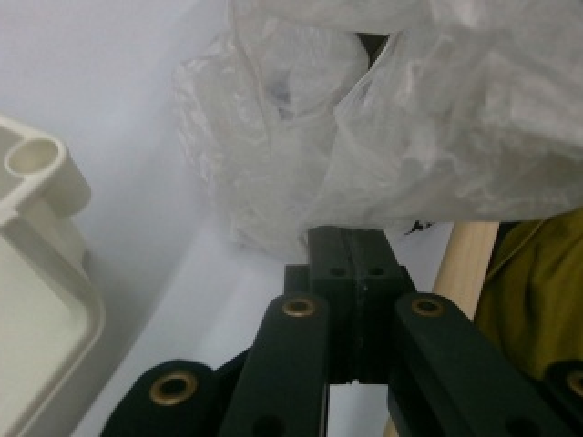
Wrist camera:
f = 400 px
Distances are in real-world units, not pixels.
The segment joining the spot at pixel (348, 319) and the spot at pixel (73, 68) has a length of 11 inches.
A string stretched from the spot at pixel (17, 295) to the spot at pixel (102, 28) would measure 9 inches.
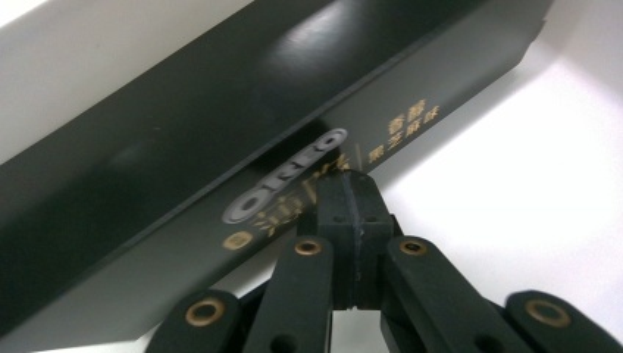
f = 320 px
The segment joining the spot at pixel (60, 333) and the spot at pixel (290, 103) has a length of 3 inches.
A string stretched from the spot at pixel (419, 171) to the spot at pixel (420, 312) would measure 3 inches.
